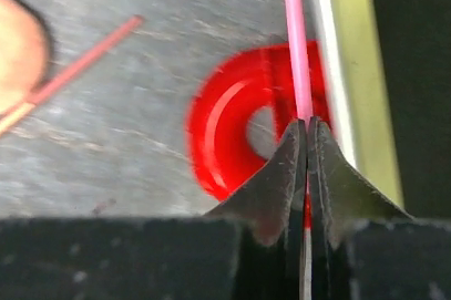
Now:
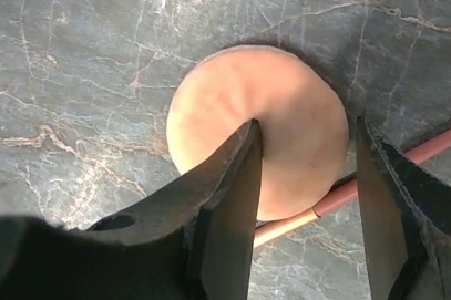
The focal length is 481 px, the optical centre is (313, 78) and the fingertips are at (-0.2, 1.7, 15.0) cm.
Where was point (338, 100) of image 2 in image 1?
[39, 25]
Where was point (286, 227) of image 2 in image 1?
[6, 122]
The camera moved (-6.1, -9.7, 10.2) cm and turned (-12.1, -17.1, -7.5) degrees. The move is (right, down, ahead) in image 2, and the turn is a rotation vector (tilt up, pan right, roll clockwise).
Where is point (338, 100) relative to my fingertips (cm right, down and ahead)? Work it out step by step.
Match in image 1: (39, 25)
Lens distortion: small
With the camera's turn undone = (39, 25) rotated by (12.1, 17.1, 7.5) degrees = (212, -95)
Parallax in y = -95 - 100 = -195 px
Pixels from centre = -95 - 78 = -173 px
Depth = (focal length · move down - pixels from centre · move ahead) / parallax = (481 · (-9.7) - (-173) · 10.2) / (-195) = (-4665.7 - (-1764.6)) / (-195) = -2901.1 / (-195) = 14.9 cm
Right of the camera = (x - centre x) · depth / focal length = (338 - 313) · 14.9 / 481 = 0.8 cm
Down from the camera = (y - centre y) · depth / focal length = (100 - 78) · 14.9 / 481 = 0.7 cm
From the fingertips = (right, down, depth) - fingertips = (0.8, 0.7, 14.9) - (-0.2, 1.7, 15.0) = (1.0, -1.0, -0.1) cm
Would closing now pinch that exact spot? maybe
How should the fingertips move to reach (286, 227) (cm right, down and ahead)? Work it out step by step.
Match in image 1: (6, 122)
Lens distortion: small
With the camera's turn undone = (6, 122) rotated by (12.1, 17.1, 7.5) degrees = (182, -7)
Parallax in y = -7 - 227 = -234 px
Pixels from centre = -7 - 78 = -85 px
Depth = (focal length · move down - pixels from centre · move ahead) / parallax = (481 · (-9.7) - (-85) · 10.2) / (-234) = (-4665.7 - (-867)) / (-234) = -3798.7 / (-234) = 16.2 cm
Right of the camera = (x - centre x) · depth / focal length = (286 - 313) · 16.2 / 481 = -0.9 cm
Down from the camera = (y - centre y) · depth / focal length = (227 - 78) · 16.2 / 481 = 5.0 cm
From the fingertips = (right, down, depth) - fingertips = (-0.9, 5.0, 16.2) - (-0.2, 1.7, 15.0) = (-0.7, 3.3, 1.2) cm
Would closing now pinch that exact spot? no
